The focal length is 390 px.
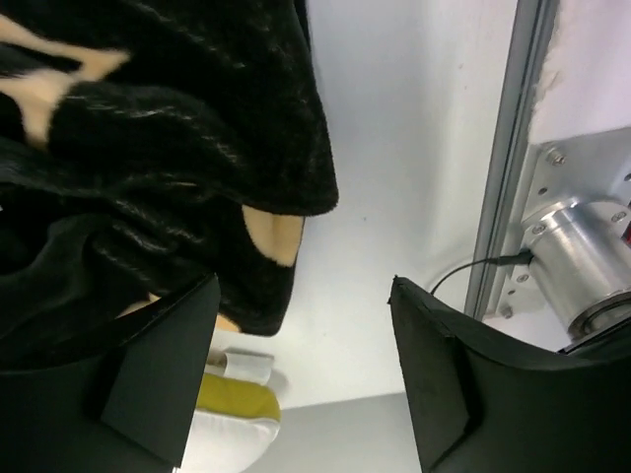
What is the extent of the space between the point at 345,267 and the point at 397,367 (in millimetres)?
198

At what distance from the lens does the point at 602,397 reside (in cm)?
4.4

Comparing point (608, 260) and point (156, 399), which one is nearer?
point (156, 399)

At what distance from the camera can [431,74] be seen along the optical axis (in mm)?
223

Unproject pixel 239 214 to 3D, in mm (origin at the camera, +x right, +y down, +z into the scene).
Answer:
(-57, -20, 277)

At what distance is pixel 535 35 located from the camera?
21.1 centimetres

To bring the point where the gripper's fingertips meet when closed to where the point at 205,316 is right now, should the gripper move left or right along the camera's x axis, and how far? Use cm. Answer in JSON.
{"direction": "left", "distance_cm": 3.4}

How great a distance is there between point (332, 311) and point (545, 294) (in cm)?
18.2

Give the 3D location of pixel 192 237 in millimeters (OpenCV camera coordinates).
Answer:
(-92, -3, 282)

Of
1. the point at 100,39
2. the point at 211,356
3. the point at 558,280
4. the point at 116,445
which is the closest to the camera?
the point at 116,445

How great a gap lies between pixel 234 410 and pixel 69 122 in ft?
0.909

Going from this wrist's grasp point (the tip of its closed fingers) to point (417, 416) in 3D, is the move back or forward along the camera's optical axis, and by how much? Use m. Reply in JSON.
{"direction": "back", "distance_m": 0.037}

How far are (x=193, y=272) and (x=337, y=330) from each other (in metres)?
0.167

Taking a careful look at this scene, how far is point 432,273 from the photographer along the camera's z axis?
1.139ft

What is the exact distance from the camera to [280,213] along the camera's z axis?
259 millimetres

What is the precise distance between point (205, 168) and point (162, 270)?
98mm

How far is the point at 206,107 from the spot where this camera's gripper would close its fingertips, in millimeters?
130

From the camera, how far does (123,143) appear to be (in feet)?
0.760

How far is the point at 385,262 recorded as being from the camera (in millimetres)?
333

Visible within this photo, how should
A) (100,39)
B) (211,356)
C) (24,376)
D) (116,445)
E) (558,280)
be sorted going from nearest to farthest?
(24,376) → (116,445) → (100,39) → (558,280) → (211,356)

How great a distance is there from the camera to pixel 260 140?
0.770 feet

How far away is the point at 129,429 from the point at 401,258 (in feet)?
0.895

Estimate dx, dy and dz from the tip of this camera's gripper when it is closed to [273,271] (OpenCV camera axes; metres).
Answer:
(-0.029, 0.007, 0.156)

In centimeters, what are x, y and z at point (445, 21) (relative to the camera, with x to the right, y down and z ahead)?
(6.8, -11.8, 20.3)

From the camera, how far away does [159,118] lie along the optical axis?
0.725 ft

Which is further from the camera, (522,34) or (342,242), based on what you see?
(342,242)

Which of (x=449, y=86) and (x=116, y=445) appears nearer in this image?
(x=116, y=445)
